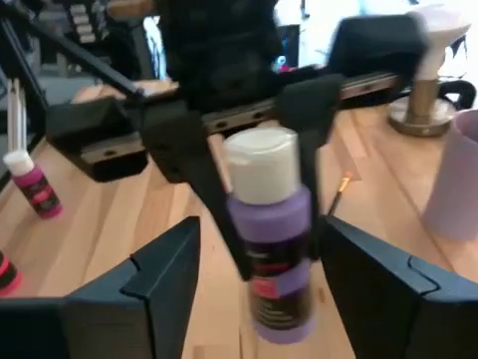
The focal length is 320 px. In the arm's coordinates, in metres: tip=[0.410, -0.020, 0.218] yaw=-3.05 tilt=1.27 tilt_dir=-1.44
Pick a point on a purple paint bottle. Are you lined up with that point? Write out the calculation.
Purple paint bottle: pixel (270, 239)
Going straight down, the gripper lands at: (273, 291)
Gap right in the picture ≈ 0.001 m
Gap up in the picture ≈ 0.006 m
Picture right, in the arm's axes = (cos(yaw), sin(yaw)) = (cos(-3.05), sin(-3.05)) = (-0.996, -0.091)
Picture up, in the arm's axes = (-sin(yaw), cos(yaw)) = (0.091, -0.996)
Move = gap right × picture right + gap up × picture up = 0.001 × (-0.996, -0.091) + 0.006 × (0.091, -0.996) = (0.000, -0.006) m
New position = tip + move = (0.410, -0.020) + (0.000, -0.006) = (0.410, -0.026) m
Length of the move = √(0.000² + (-0.006)²) = 0.006 m
Lined up (within 0.02 m)? 0.006 < 0.02, so yes
